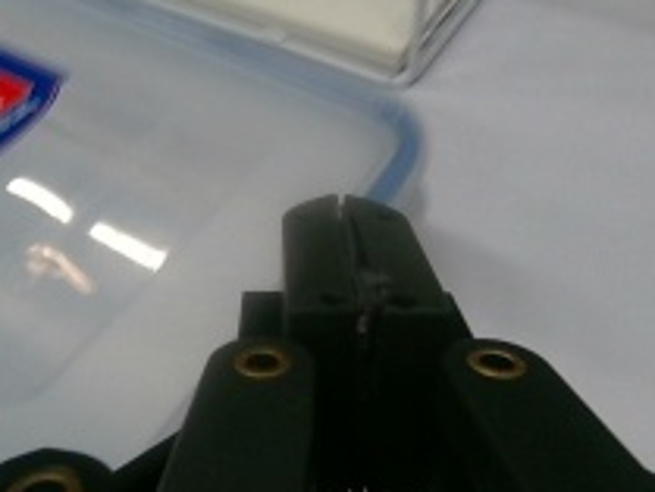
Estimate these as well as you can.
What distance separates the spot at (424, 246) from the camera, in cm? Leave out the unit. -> 21.4
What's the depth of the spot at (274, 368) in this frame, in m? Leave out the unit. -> 0.073
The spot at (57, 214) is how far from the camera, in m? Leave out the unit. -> 0.202
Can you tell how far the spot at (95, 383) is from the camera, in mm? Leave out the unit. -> 176
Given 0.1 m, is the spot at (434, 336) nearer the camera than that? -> yes
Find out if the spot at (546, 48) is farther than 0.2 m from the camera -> yes
